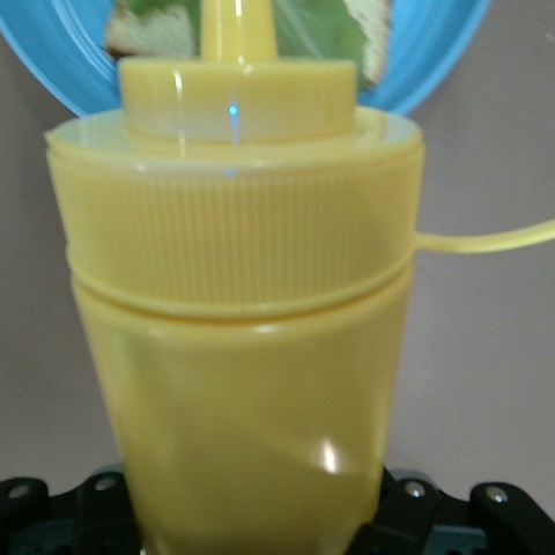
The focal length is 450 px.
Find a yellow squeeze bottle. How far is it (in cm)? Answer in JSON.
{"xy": [238, 207], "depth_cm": 6.7}
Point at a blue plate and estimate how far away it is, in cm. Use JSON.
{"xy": [56, 35], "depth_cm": 17.1}
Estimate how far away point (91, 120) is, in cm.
15.4
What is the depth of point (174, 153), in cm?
6.8
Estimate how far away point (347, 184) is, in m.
0.07
